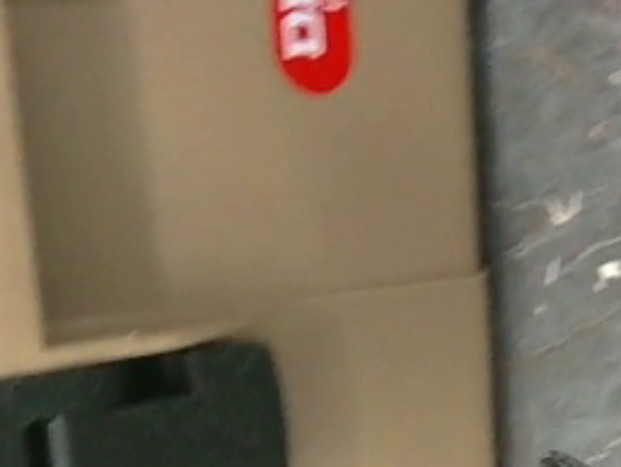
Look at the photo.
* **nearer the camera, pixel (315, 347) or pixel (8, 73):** pixel (8, 73)
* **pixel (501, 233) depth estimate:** 30.5 cm
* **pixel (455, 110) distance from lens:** 28.0 cm
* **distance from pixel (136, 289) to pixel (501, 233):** 13.0 cm
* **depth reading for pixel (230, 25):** 23.5 cm
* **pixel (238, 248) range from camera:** 24.0 cm
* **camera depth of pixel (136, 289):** 22.3 cm
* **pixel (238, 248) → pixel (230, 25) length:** 5.4 cm
